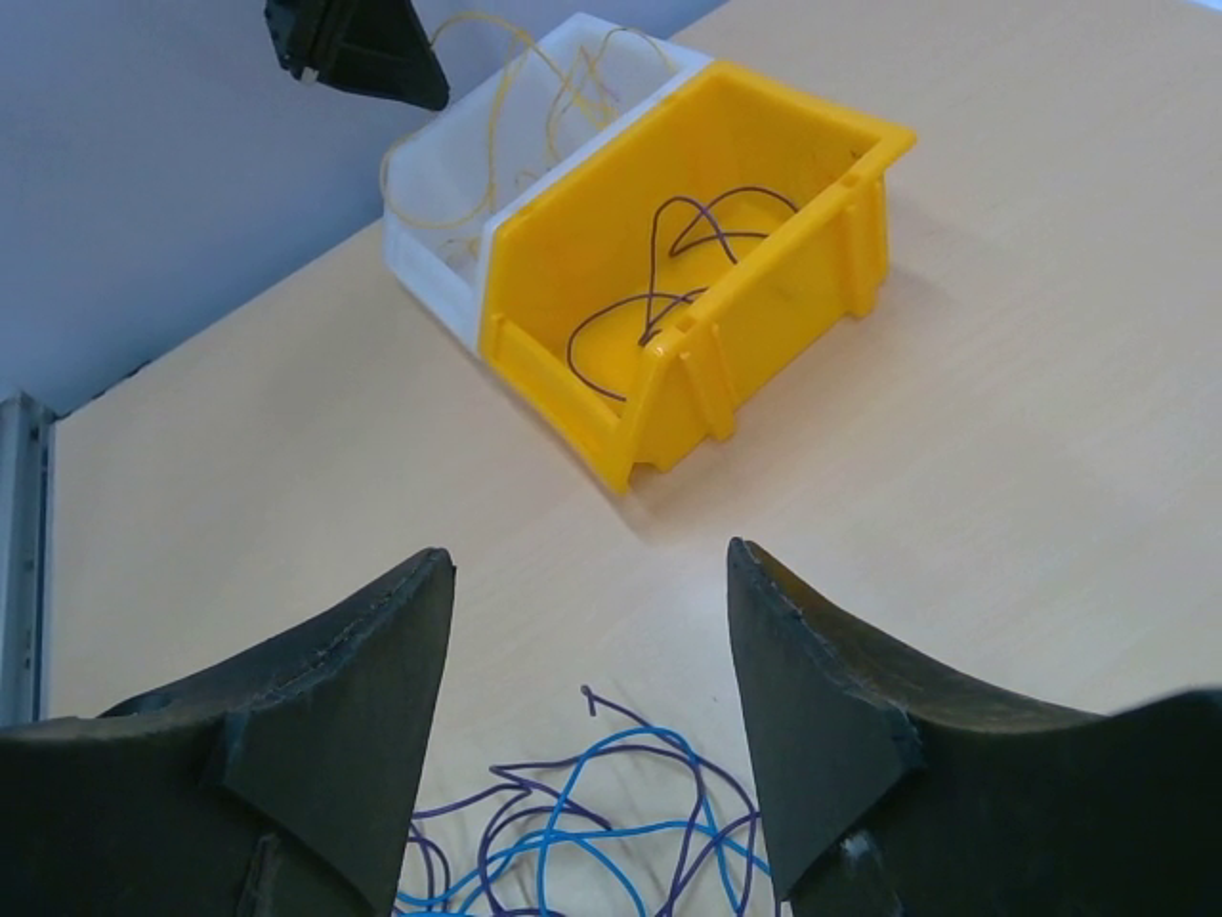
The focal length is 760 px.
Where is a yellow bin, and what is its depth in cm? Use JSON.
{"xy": [634, 390], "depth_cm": 28.4}
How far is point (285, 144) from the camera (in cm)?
51.2
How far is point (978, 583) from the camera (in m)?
0.269
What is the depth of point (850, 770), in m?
0.072
